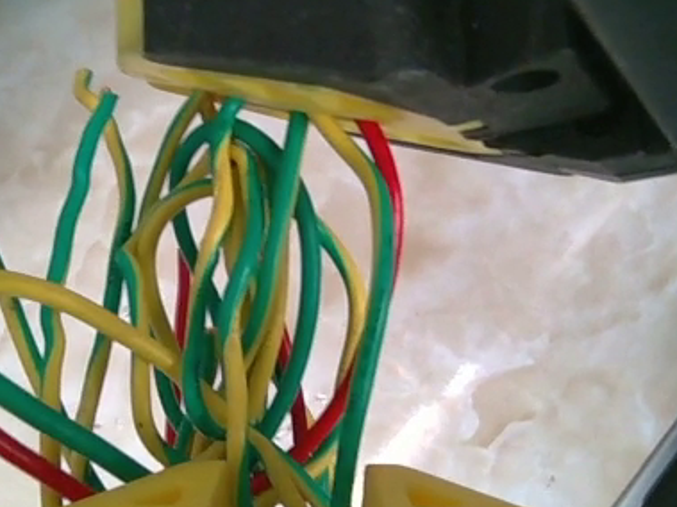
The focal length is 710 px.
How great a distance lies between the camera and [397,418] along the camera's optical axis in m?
0.304

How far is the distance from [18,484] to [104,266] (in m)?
0.087

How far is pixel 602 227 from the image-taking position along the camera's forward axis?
1.136 ft

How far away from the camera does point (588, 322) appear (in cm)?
33.9

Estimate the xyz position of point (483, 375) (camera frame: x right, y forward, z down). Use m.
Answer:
(0.064, 0.319, 0.054)

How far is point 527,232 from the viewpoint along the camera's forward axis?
0.333 meters

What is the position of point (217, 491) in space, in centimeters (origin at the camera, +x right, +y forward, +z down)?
(-1.4, 8.2, 2.8)

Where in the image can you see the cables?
(242, 324)

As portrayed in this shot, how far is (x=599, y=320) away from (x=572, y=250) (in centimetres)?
3.5

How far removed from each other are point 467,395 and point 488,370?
0.015 m

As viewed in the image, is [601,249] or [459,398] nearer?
[459,398]

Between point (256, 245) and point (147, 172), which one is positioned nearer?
point (256, 245)

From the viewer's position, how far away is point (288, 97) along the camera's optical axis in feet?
0.264

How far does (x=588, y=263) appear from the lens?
34.2 cm

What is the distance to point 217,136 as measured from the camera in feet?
0.328

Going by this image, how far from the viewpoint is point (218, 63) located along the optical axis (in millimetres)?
72

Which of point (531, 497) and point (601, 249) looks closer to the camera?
point (531, 497)

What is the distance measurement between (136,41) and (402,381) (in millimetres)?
246
